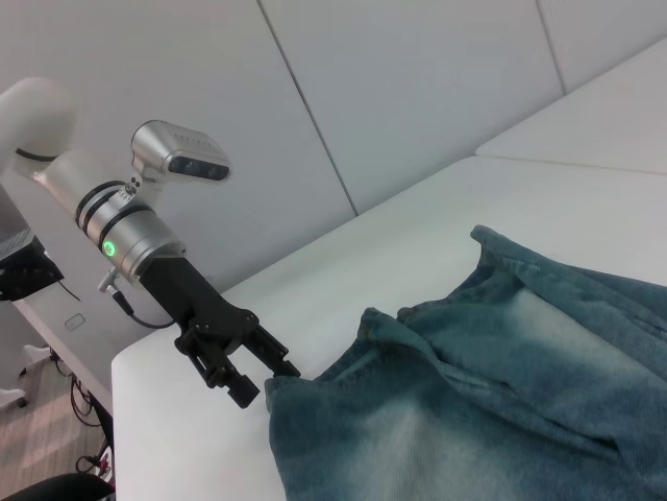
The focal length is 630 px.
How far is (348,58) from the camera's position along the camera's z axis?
2.880 ft

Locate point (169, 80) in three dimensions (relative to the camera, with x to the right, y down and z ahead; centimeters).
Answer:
(-21.7, -21.6, 80.5)

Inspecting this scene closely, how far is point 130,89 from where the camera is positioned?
0.792 meters

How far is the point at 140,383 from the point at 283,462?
1.091 ft

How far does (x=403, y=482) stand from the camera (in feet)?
1.317

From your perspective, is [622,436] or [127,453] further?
[127,453]

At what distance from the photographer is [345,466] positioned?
0.438 m

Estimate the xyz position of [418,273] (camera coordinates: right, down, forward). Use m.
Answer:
(0.083, 0.024, 0.670)

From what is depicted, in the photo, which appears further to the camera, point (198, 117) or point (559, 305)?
point (198, 117)

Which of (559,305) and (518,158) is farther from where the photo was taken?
(518,158)

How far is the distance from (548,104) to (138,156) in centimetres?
70.0

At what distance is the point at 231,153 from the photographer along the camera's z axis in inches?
33.82

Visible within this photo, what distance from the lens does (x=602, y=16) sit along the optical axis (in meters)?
0.992

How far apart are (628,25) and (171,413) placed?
90.1 centimetres

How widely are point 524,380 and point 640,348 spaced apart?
0.073 metres

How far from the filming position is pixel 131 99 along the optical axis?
0.796 metres

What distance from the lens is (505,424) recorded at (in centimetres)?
40.2

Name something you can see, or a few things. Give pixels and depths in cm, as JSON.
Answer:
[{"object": "shorts", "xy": [500, 397], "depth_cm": 41.5}]
